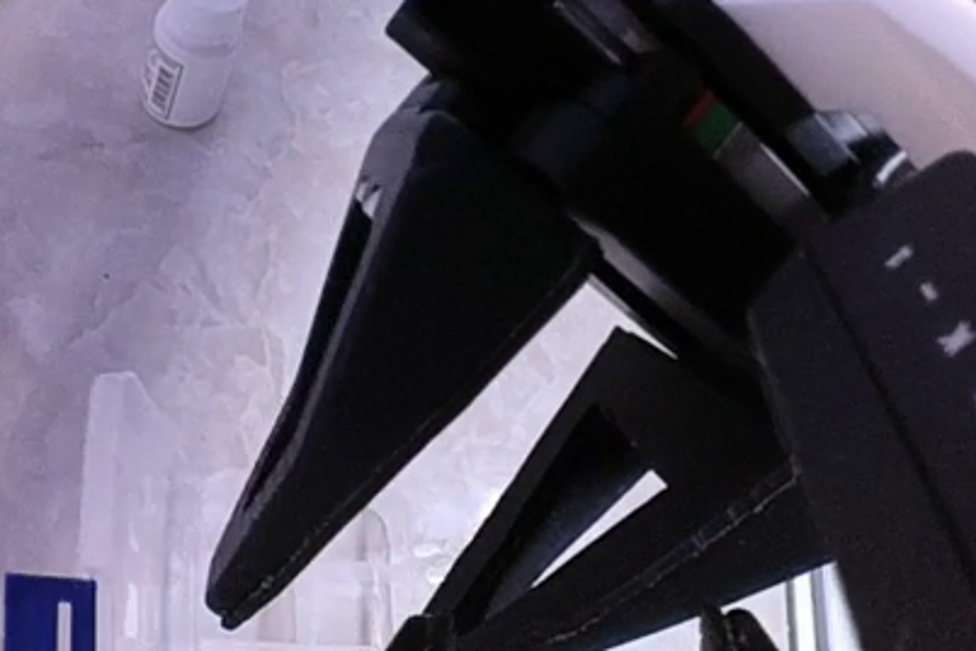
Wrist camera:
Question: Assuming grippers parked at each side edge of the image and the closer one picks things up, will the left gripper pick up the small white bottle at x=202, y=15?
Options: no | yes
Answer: yes

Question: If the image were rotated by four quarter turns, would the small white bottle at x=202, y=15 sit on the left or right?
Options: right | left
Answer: left

